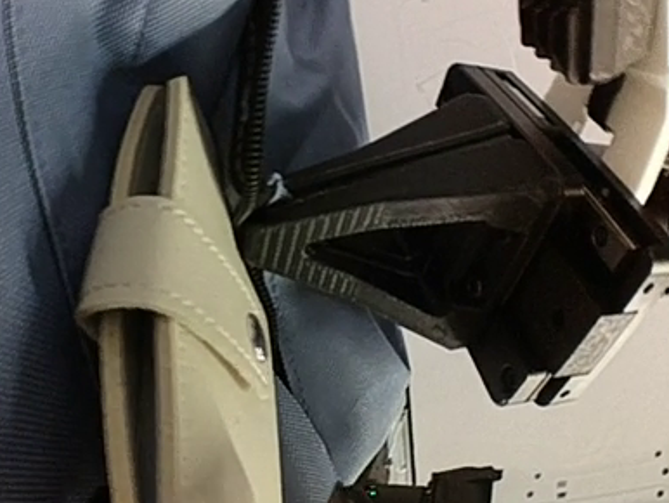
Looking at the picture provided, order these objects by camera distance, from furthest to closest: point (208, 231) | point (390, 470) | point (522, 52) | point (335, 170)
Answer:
point (390, 470) → point (522, 52) → point (335, 170) → point (208, 231)

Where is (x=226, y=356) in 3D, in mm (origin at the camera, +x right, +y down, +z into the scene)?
(-19, 18, 101)

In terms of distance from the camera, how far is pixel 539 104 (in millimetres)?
183

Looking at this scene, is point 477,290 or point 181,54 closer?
point 181,54

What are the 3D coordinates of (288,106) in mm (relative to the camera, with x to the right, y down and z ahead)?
(-12, -40, 161)

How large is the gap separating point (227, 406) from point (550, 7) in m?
0.119

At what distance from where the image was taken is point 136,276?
9.1 centimetres

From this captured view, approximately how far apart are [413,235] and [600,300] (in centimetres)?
6.4

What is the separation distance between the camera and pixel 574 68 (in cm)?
13.3

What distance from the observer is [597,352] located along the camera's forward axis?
159 millimetres

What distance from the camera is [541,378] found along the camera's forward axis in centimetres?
16.5

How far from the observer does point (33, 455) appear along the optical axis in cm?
8.8

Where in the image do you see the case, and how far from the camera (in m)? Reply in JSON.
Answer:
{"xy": [191, 411], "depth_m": 0.090}

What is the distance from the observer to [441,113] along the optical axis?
0.562 ft

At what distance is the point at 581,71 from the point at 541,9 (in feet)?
0.067

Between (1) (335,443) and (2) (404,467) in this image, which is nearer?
(1) (335,443)

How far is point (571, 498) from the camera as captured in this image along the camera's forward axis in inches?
17.91
